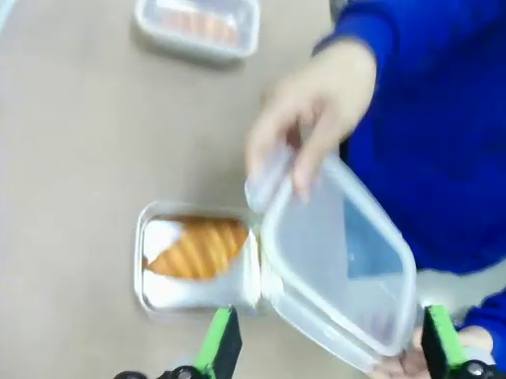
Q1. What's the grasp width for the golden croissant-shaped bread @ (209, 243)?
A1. 74 millimeters

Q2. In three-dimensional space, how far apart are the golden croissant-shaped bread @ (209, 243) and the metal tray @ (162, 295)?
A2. 93 millimeters

